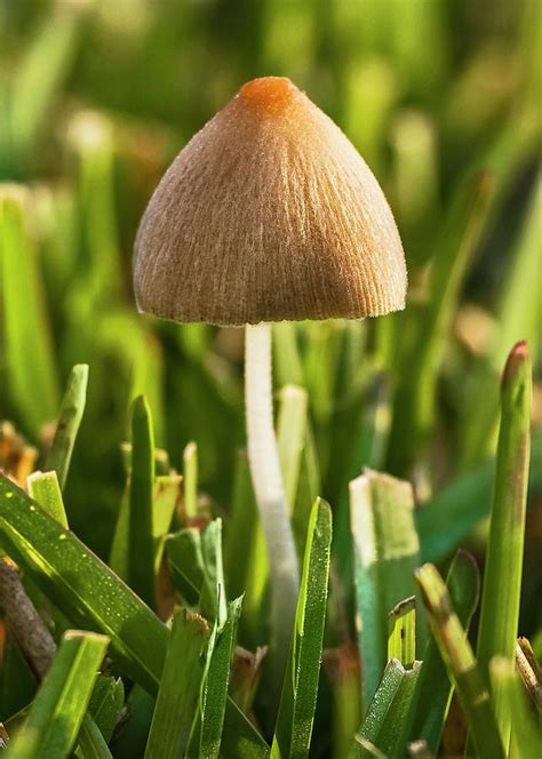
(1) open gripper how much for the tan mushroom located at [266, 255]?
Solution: 2.1 cm.
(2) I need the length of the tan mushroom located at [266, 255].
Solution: 4.5 cm.
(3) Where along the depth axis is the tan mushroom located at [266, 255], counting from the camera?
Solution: 12.4 cm.
